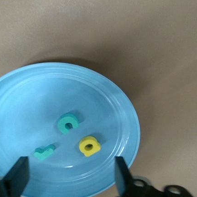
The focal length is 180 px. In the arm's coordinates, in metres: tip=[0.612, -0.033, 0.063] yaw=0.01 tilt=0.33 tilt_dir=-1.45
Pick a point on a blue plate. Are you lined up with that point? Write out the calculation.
Blue plate: at (9, 103)
Spot straight below the gripper: (72, 127)
Gap right in the image ≈ -0.073 m
Gap up in the image ≈ 0.033 m
Image right, in the arm's axes = (cos(yaw), sin(yaw)) = (cos(0.01), sin(0.01)) = (1.000, 0.010)
Image up, in the arm's axes = (-sin(yaw), cos(yaw)) = (-0.010, 1.000)
Move = gap right * image right + gap up * image up = -0.073 * (1.000, 0.010) + 0.033 * (-0.010, 1.000) = (-0.073, 0.032) m
Goal = tip + move = (0.612, -0.033) + (-0.073, 0.032) = (0.539, -0.001) m
Length of the move = sqrt((-0.073)^2 + 0.032^2) = 0.080 m
Lined up (within 0.02 m)? 0.080 >= 0.02, so no
